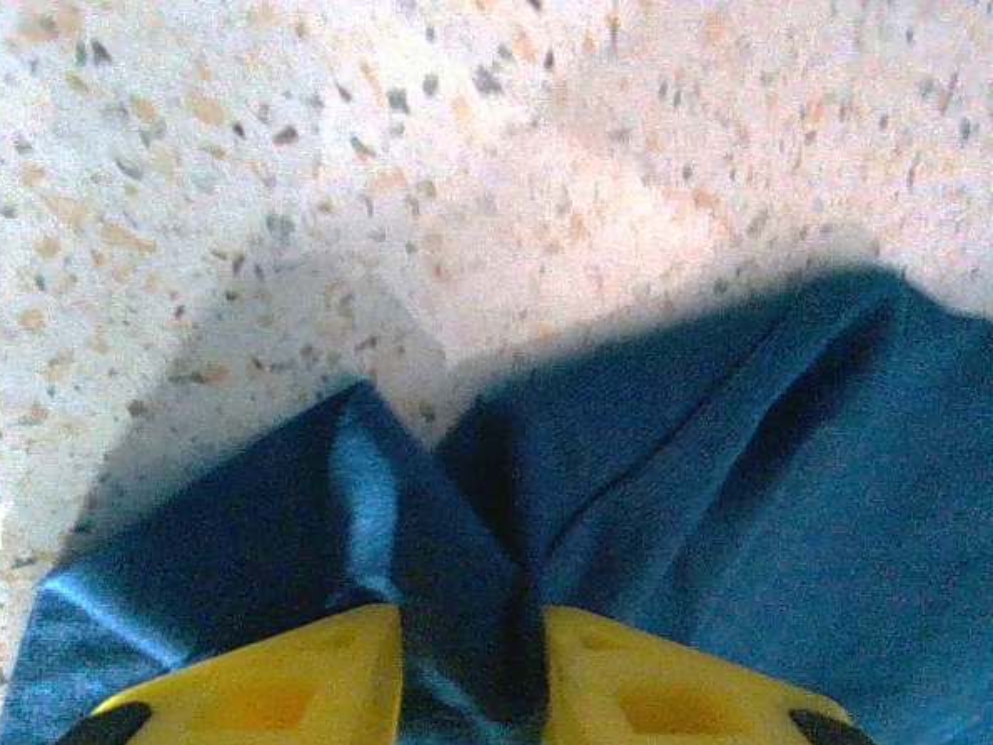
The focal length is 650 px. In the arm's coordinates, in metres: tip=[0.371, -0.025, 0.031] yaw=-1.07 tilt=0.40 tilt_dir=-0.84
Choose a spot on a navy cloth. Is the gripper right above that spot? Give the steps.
Navy cloth: pixel (459, 568)
Where the gripper would land: (467, 638)
Offset right in the picture ≈ -0.001 m
Offset up in the picture ≈ 0.009 m
Picture right, in the arm's axes = (cos(yaw), sin(yaw)) = (cos(-1.07), sin(-1.07)) = (0.480, -0.877)
Picture up, in the arm's axes = (-sin(yaw), cos(yaw)) = (0.877, 0.480)
Move = offset right × picture right + offset up × picture up = -0.001 × (0.480, -0.877) + 0.009 × (0.877, 0.480) = (0.007, 0.005) m
Goal = tip + move = (0.371, -0.025) + (0.007, 0.005) = (0.378, -0.020) m
Length of the move = √(0.007² + 0.005²) = 0.009 m
Lined up (within 0.02 m)? 0.009 < 0.02, so yes
